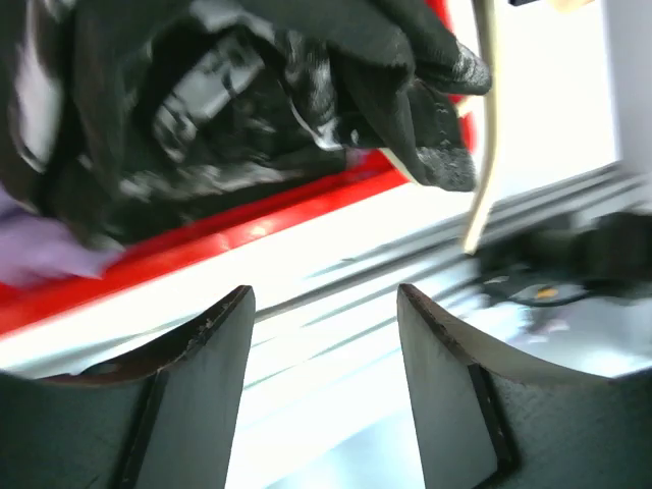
Prompt: is the red plastic tray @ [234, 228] more right than the gripper fingers
Answer in JSON.
Response: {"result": false}

Prompt: How far does the hand need to go straight ahead to be even with the red plastic tray? (Unit: centimeters) Answer in JSON.
Response: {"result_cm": 7.8}

Prompt: Please tell me the depth of the black cloth @ [327, 68] as seen from the camera. (Unit: centimeters) Answer in JSON.
Response: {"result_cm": 14.6}

